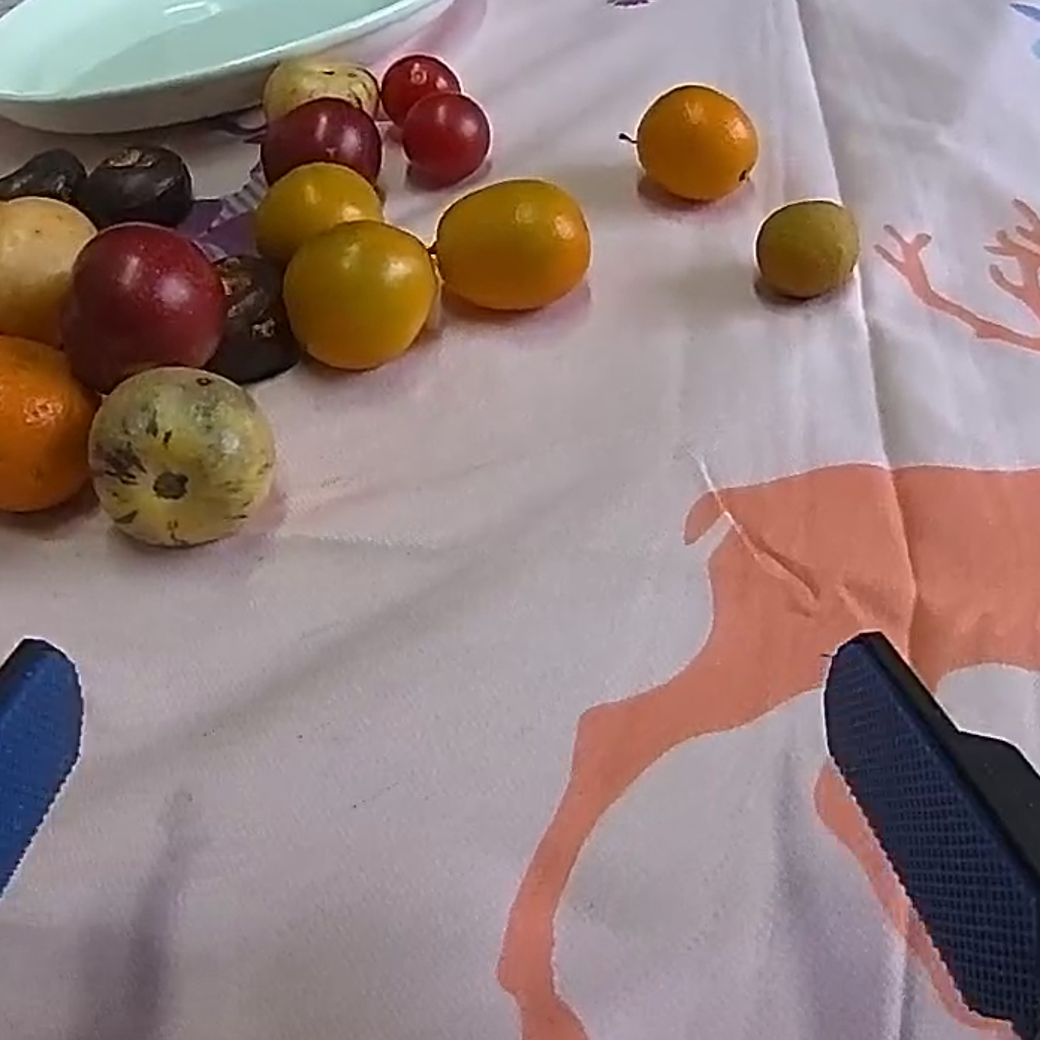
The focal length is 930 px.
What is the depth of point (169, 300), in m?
0.198
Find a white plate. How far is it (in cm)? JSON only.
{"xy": [172, 30], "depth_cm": 43.8}
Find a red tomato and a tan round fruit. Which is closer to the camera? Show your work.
Red tomato: pixel (448, 138), depth ≈ 29.0 cm
Tan round fruit: pixel (181, 449), depth ≈ 18.2 cm
Compare the depths: 18.2 < 29.0
Closer to the camera: tan round fruit
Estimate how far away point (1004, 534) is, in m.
0.172
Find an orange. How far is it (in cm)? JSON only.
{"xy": [6, 401], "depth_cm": 19.5}
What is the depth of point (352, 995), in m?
0.124
